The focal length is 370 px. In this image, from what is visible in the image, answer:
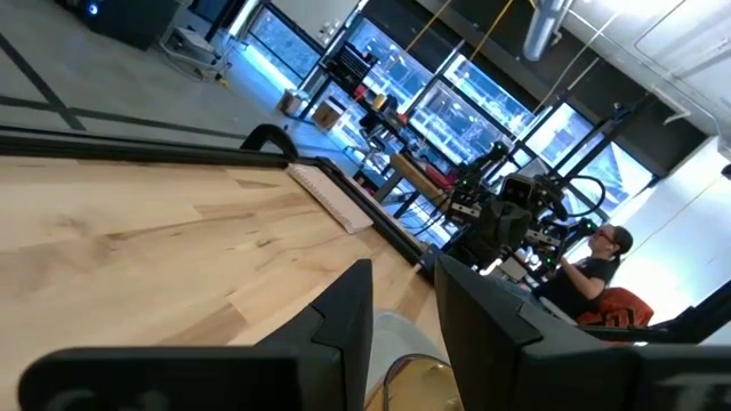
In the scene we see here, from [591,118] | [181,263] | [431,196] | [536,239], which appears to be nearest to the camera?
[181,263]

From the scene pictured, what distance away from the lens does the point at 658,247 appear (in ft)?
13.134

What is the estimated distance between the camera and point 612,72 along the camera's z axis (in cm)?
429.0

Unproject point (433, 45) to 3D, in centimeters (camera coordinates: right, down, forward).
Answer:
(81.1, -207.6, 465.5)

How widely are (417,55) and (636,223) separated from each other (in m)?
3.278

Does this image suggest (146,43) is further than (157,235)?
Yes

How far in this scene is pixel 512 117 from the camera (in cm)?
456.9

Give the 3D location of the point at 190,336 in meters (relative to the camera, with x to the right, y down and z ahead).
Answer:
(-0.137, 0.097, 0.282)

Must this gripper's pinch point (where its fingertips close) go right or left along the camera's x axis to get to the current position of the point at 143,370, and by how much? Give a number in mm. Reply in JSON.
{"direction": "left", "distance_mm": 32}

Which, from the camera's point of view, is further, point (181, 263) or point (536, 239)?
point (536, 239)

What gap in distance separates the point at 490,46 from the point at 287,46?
2.663 m

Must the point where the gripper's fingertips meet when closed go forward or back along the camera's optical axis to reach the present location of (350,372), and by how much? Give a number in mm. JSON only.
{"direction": "back", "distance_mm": 46}

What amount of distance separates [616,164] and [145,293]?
5.207m

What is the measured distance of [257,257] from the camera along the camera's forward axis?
42.2cm

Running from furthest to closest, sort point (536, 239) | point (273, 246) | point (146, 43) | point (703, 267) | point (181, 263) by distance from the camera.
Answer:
point (703, 267), point (146, 43), point (536, 239), point (273, 246), point (181, 263)

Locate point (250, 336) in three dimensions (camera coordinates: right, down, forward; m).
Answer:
(-0.104, 0.112, 0.325)

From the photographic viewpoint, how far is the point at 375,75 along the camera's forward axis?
15.613 feet

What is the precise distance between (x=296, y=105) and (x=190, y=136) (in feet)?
8.365

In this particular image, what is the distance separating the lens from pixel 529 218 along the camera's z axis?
21.96 inches

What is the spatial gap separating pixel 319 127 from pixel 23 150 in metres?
4.921

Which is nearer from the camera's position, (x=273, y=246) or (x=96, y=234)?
(x=96, y=234)

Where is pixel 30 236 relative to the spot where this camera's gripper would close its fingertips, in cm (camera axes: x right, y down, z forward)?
(-24.8, 0.0, 14.8)

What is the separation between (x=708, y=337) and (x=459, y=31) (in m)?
4.677

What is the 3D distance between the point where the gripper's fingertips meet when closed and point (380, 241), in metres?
0.650

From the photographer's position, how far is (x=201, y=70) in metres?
4.008

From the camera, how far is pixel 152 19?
3.243 meters

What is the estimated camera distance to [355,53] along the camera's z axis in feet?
15.579
